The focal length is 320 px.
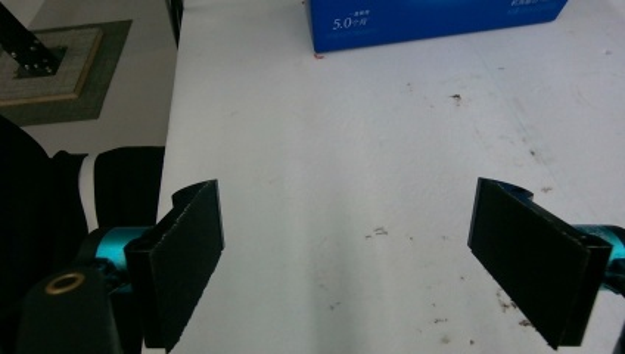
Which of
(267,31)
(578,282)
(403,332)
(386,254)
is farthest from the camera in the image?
(267,31)

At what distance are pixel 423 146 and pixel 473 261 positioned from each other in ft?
0.31

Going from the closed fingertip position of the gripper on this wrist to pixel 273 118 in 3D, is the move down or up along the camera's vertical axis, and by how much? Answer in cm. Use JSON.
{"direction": "up", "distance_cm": 5.7}

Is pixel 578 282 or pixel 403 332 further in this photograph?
pixel 403 332

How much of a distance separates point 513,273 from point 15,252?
1.159 ft

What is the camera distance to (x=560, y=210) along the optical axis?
21.9 cm

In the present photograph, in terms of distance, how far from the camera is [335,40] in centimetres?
30.2

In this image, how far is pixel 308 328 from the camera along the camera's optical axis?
19.5 centimetres

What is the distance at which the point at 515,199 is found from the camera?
0.08 meters

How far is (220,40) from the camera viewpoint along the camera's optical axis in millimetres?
341

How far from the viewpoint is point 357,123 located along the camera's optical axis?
270 millimetres

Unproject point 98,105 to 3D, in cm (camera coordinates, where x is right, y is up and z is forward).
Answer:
(-85.3, 28.3, 126.8)

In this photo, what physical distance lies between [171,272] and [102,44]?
1797mm

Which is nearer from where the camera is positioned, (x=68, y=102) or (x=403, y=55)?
(x=403, y=55)

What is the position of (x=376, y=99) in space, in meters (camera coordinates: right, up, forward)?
(0.057, 0.068, 0.282)

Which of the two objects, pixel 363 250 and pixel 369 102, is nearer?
pixel 363 250

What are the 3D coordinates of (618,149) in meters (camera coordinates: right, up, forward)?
(0.231, 0.020, 0.240)

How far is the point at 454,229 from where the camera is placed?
0.716 feet

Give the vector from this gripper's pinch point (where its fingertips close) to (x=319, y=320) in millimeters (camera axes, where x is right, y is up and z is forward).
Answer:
(-4, -82, 84)

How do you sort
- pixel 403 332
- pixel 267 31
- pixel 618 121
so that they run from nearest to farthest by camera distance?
pixel 403 332, pixel 618 121, pixel 267 31

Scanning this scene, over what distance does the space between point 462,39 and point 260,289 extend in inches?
11.66

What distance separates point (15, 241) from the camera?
26.9 centimetres

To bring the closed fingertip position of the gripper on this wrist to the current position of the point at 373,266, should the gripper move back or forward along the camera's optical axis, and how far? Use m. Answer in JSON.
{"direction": "forward", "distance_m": 0.098}

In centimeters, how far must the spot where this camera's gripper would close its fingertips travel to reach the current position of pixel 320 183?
13.2

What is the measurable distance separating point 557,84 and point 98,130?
1.38 meters

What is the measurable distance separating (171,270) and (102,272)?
13 millimetres

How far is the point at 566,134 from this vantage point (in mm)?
250
